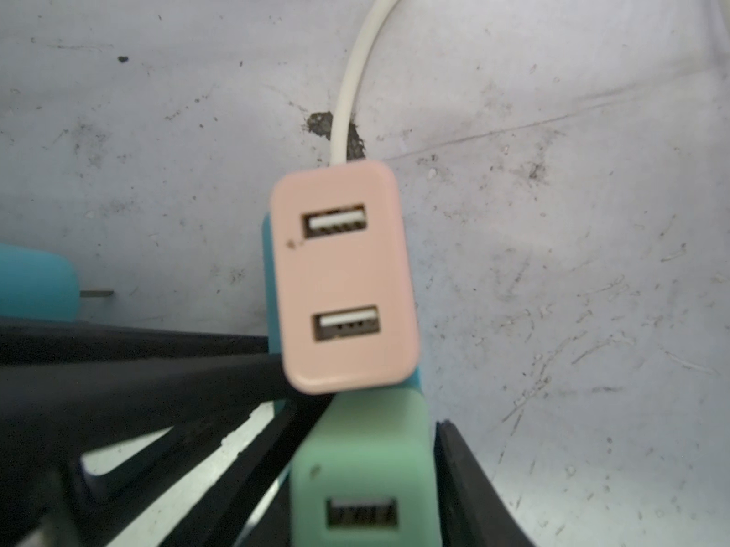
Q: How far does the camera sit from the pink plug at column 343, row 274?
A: 2.3 inches, roughly.
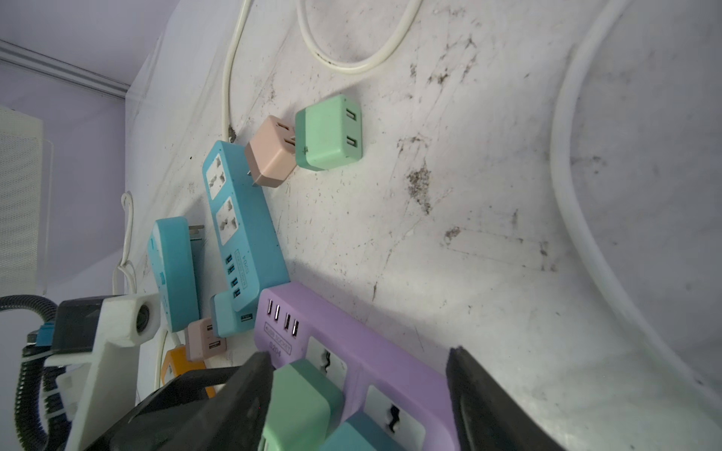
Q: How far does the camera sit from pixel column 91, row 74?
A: 24.3 inches, roughly.
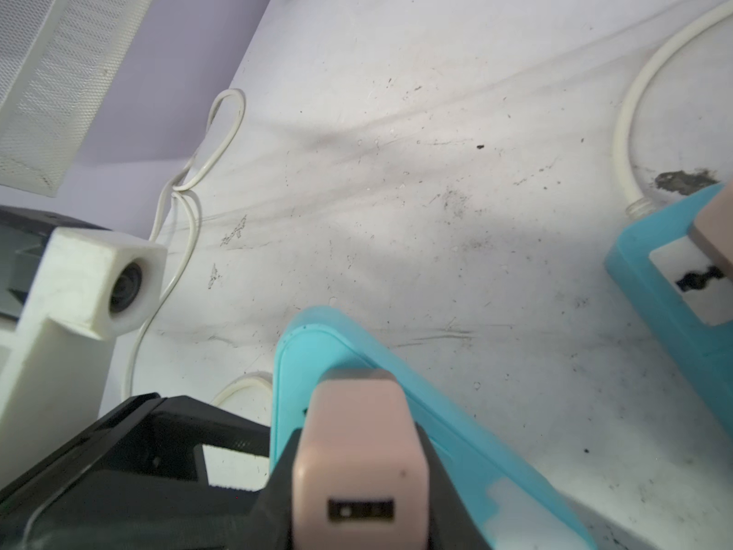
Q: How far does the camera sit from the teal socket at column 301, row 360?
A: 4.0 inches, roughly.
